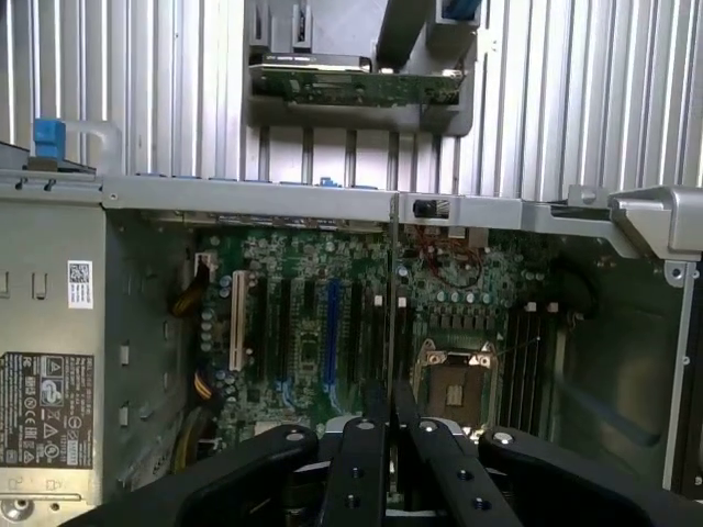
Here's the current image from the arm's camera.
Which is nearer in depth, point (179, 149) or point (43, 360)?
Point (43, 360).
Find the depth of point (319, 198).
Roughly 0.229 metres.
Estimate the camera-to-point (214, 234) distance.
Roughly 0.376 metres.
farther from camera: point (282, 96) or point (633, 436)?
Point (282, 96).
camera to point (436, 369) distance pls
Roughly 0.394 metres.
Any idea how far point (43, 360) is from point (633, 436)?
Roughly 0.373 metres.
